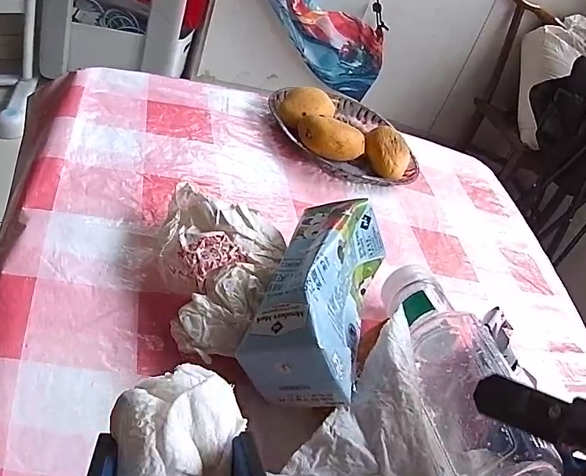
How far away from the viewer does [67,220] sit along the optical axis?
0.264 metres

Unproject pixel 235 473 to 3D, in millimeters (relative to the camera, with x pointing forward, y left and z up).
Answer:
(99, 11, -52)

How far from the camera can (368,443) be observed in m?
0.196

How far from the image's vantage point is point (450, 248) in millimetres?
409

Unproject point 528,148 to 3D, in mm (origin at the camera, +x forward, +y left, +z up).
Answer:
(1254, -680, 275)

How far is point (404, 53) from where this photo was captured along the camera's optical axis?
1.335 metres

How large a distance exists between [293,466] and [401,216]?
10.46 inches

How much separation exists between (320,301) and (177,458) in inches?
4.93

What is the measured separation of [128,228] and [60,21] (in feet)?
3.319

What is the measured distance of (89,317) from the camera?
0.731 ft

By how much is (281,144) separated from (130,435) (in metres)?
0.349

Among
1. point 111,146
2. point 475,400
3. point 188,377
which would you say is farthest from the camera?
point 111,146

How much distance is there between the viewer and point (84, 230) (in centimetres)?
26.4

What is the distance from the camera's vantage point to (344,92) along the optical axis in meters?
1.316

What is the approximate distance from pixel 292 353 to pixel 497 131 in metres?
1.520

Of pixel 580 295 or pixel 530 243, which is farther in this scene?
pixel 580 295

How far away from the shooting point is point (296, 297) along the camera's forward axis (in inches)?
8.15

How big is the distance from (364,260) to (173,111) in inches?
8.85

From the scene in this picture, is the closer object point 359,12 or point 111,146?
point 111,146

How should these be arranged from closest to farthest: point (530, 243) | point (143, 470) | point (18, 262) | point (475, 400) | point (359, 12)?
point (143, 470) < point (475, 400) < point (18, 262) < point (530, 243) < point (359, 12)

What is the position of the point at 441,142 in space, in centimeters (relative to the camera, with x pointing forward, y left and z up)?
(160.2, -52.1, 33.7)

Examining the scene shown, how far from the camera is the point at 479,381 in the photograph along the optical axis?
0.207 m

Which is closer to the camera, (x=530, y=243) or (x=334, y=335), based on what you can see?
(x=334, y=335)
